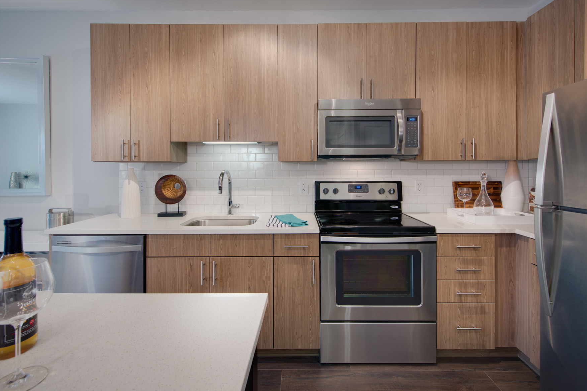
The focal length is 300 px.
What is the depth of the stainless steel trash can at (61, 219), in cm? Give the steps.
Opposite edges: (46, 218), (74, 218)
Real span ≈ 23.1 cm
Span in the image = 74 - 46 = 28 px
Depth = focal length · real span / span in the image = 300 · 23.1 / 28 = 247.5 cm
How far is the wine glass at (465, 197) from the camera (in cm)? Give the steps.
Opposite edges: (464, 187), (464, 208)
Real span ≈ 15.6 cm
Span in the image = 208 - 187 = 21 px
Depth = focal length · real span / span in the image = 300 · 15.6 / 21 = 222.9 cm
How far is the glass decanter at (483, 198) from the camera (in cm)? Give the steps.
Opposite edges: (483, 172), (483, 215)
Real span ≈ 31.9 cm
Span in the image = 215 - 172 = 43 px
Depth = focal length · real span / span in the image = 300 · 31.9 / 43 = 222.6 cm
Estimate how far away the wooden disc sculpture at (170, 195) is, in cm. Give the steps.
Opposite edges: (170, 174), (170, 216)
Real span ≈ 35.0 cm
Span in the image = 216 - 174 = 42 px
Depth = focal length · real span / span in the image = 300 · 35.0 / 42 = 250.0 cm
